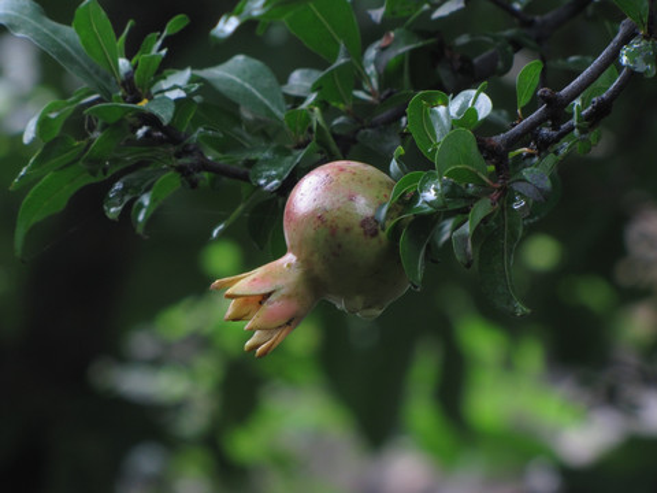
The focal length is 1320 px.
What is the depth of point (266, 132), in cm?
59.2
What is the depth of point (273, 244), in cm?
55.2
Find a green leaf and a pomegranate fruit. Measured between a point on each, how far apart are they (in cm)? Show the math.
Green leaf: pixel (501, 260), depth ≈ 47.3 cm
Pomegranate fruit: pixel (322, 256), depth ≈ 47.6 cm
Offset across the image ≈ 6.4 cm
Depth offset = 47.6 − 47.3 = 0.3 cm
Straight-line distance = √(offset across the image² + depth offset²) = √(6.4² + 0.3²) = 6.4 cm
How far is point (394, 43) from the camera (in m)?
0.583
